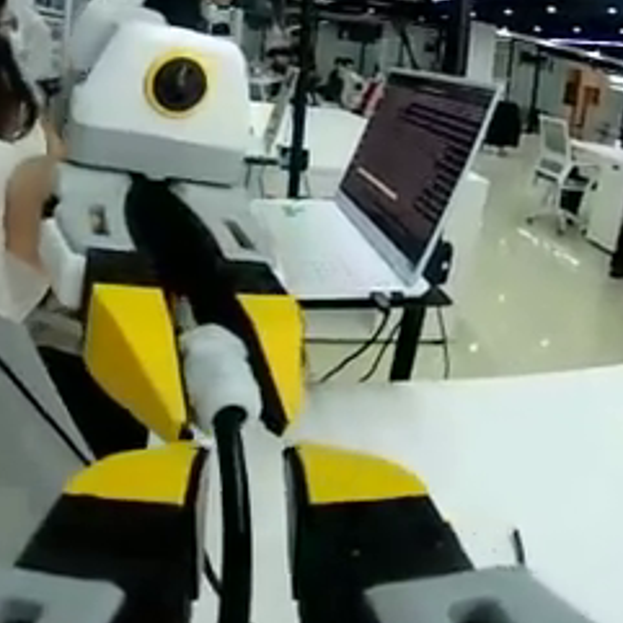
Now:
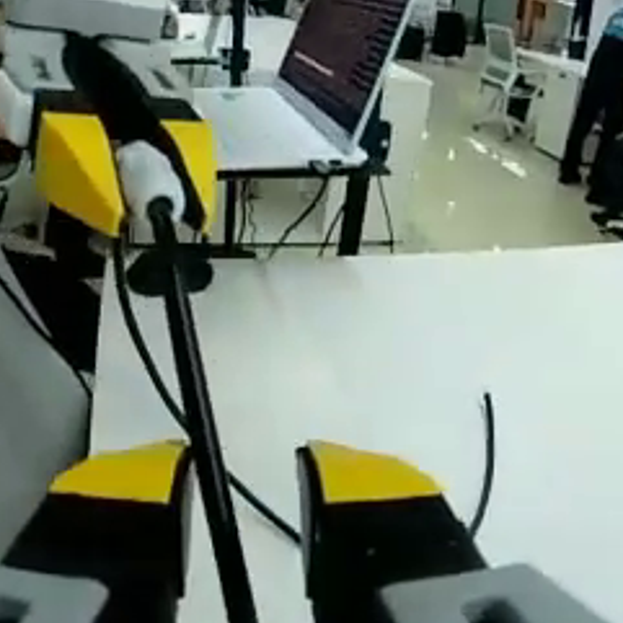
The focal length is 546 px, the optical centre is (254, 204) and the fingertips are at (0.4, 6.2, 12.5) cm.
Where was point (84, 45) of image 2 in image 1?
[150, 190]
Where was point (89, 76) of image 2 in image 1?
[154, 234]
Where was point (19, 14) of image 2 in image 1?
[78, 151]
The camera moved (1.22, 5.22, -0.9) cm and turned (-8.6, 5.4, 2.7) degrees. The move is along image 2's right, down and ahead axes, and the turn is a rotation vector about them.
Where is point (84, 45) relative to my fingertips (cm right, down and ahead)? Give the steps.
Same point in image 1: (150, 190)
Lens distortion: too large to triangulate
Depth ≈ 24.0 cm
Right of the camera ≈ -8.0 cm
Down from the camera ≈ -7.5 cm
Offset = (right, down, depth) − fingertips = (-8.0, -7.5, 24.0) − (0.4, 6.2, 12.5) = (-8.4, -13.7, 11.5) cm
Between the fingers? no
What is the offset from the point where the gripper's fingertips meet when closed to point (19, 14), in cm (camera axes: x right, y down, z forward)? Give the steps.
Same point in image 1: (78, 151)
Lens distortion: too large to triangulate
Depth ≈ 22.2 cm
Right of the camera ≈ -10.7 cm
Down from the camera ≈ -8.7 cm
Offset = (right, down, depth) − fingertips = (-10.7, -8.7, 22.2) − (0.4, 6.2, 12.5) = (-11.1, -14.9, 9.7) cm
Between the fingers? no
